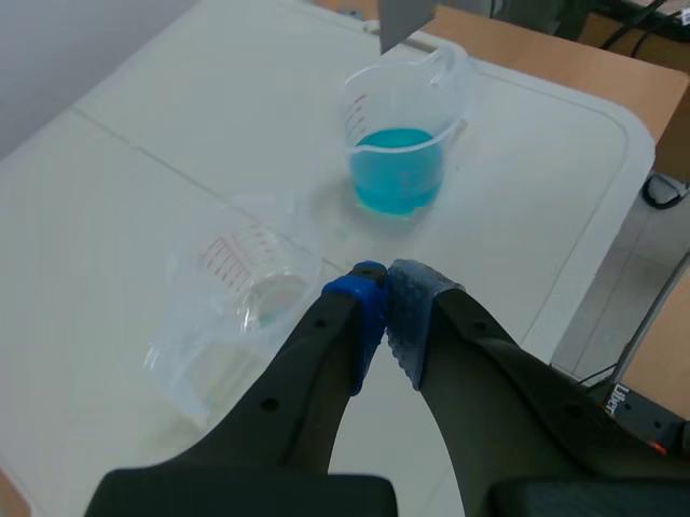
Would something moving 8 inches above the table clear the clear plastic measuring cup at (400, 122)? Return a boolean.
true

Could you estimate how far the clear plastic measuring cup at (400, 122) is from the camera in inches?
14.4

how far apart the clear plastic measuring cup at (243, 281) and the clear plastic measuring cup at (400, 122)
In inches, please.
7.5

